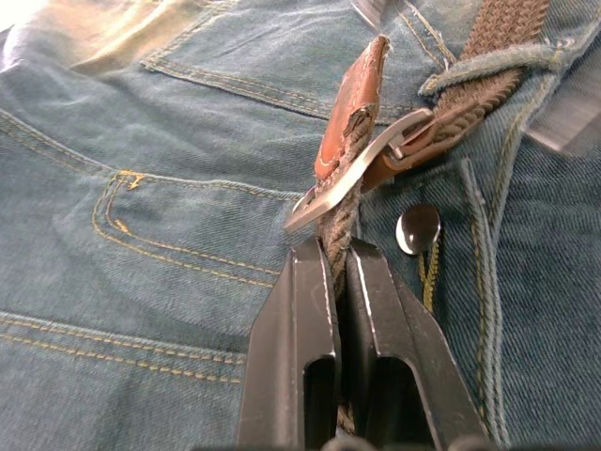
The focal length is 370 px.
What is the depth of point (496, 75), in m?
0.133
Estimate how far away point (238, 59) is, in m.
0.230
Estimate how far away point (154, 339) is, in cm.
12.6
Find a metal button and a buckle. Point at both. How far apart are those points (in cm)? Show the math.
Metal button: at (418, 225), depth ≈ 10.8 cm
Buckle: at (320, 206), depth ≈ 8.6 cm
Gap across the image ≈ 3.0 cm
Depth gap = 10.8 − 8.6 = 2.2 cm
Total distance = √(gap across the image² + depth gap²) = √(3.0² + 2.2²) = 3.7 cm
